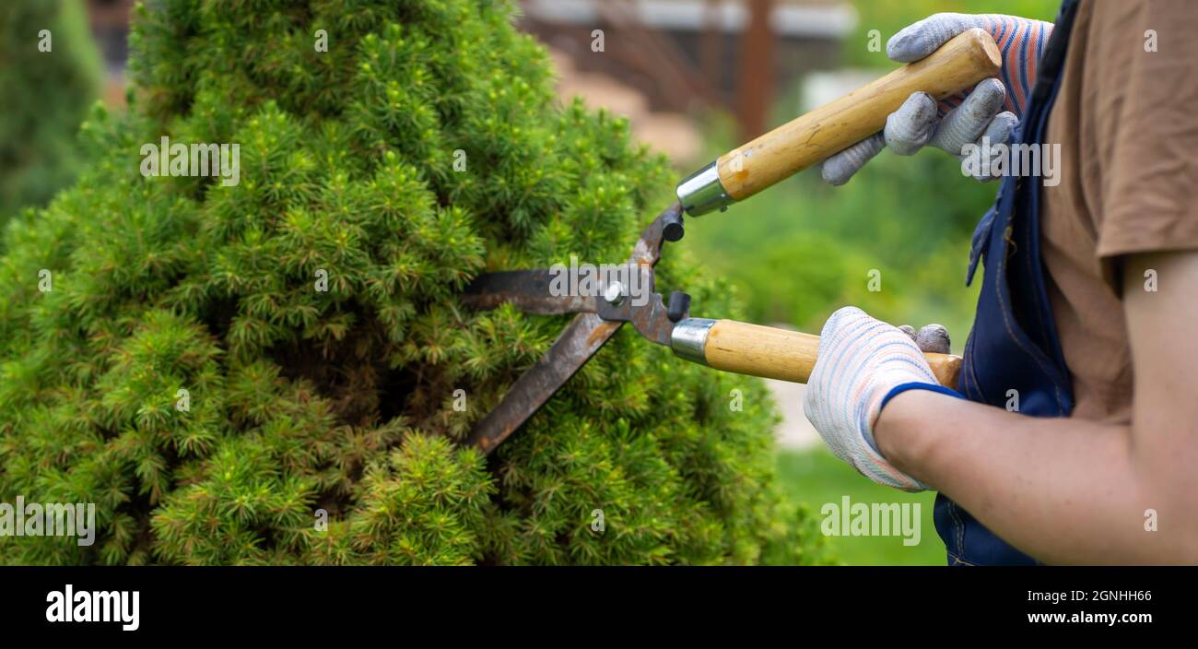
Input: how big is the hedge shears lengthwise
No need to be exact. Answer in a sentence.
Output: I make the hedge shears about 44 cm.
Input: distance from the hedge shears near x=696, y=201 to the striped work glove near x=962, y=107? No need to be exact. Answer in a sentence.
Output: They're about 19 cm apart.
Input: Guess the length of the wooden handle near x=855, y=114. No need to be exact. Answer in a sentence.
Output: It measures roughly 20 cm.
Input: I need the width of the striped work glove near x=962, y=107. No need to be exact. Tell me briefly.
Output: Roughly 11 cm.
